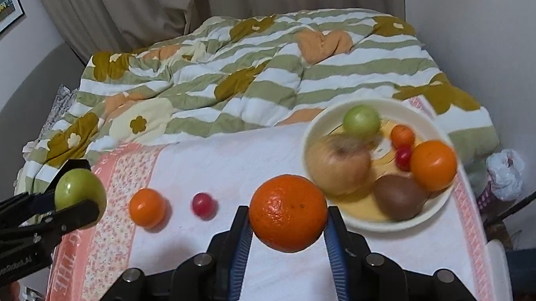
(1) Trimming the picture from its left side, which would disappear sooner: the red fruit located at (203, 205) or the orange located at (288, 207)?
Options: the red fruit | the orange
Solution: the red fruit
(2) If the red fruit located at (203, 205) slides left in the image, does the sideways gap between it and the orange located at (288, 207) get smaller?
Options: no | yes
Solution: no
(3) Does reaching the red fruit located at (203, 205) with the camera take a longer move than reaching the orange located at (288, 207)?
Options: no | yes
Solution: yes
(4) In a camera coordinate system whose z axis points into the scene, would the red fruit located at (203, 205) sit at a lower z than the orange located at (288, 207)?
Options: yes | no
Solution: no
